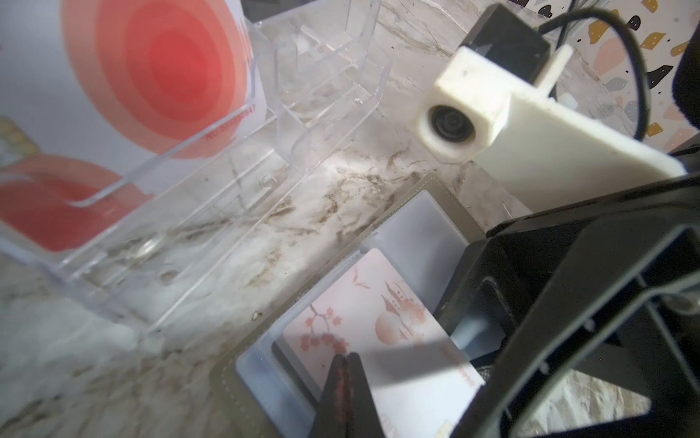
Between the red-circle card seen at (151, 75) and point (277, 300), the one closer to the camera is the red-circle card seen at (151, 75).
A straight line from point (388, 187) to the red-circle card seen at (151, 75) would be 0.125 m long.
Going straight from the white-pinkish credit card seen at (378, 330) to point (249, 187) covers 0.089 m.
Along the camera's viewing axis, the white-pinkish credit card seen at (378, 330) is 0.102 m out.
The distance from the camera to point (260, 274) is 0.111 m.
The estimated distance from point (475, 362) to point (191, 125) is 0.149 m.
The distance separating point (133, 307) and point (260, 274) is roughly 0.045 m.
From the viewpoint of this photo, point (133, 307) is 0.090 m away.
